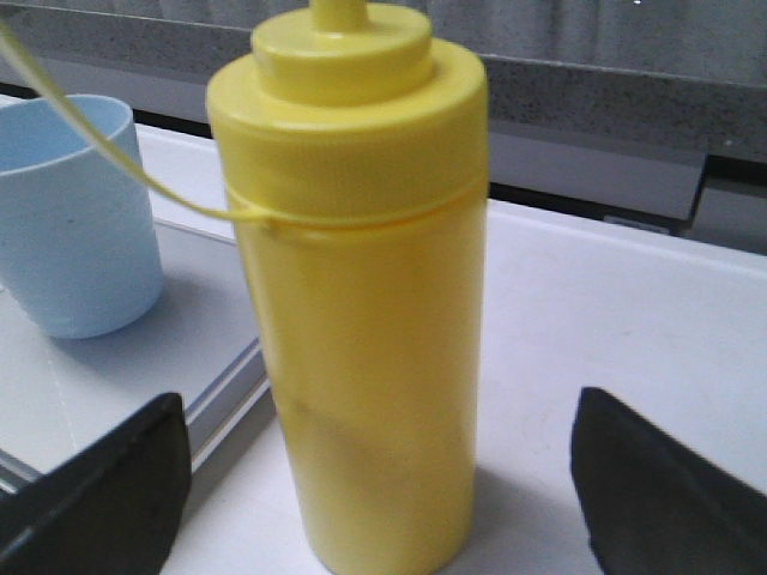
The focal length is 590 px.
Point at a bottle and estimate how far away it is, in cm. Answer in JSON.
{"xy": [350, 122], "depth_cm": 10.8}
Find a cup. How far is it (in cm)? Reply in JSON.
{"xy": [80, 268], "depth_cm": 22.6}
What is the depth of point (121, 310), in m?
0.249
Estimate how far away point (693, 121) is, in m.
0.313
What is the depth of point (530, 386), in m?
0.268
